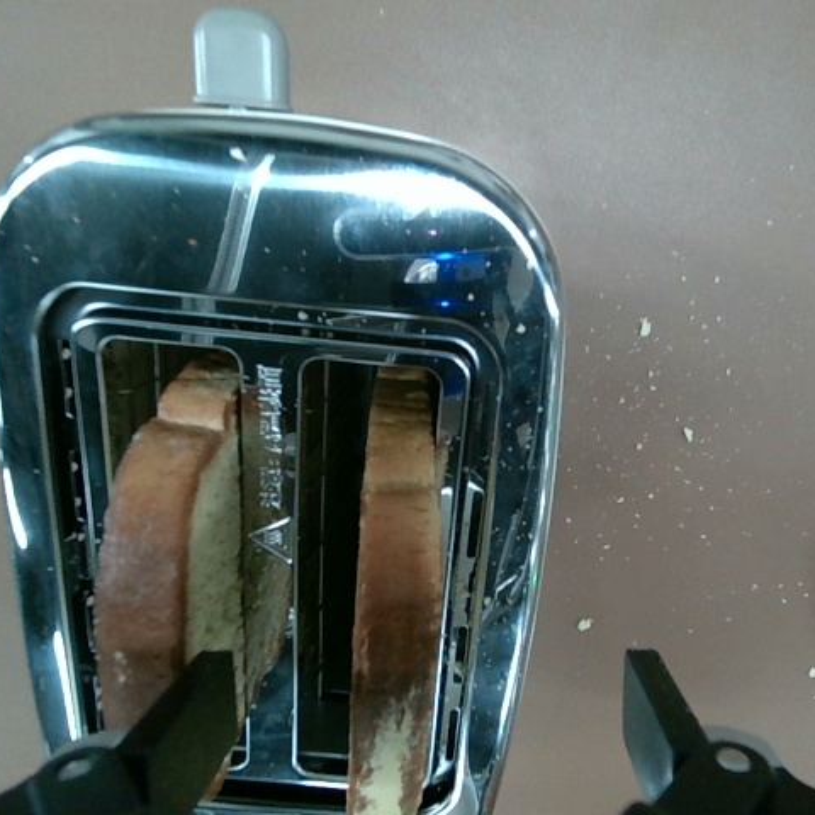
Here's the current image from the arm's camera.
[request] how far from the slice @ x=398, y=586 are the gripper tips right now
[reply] 37 millimetres.
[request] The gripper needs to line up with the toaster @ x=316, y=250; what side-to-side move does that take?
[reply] 27 millimetres to the left.
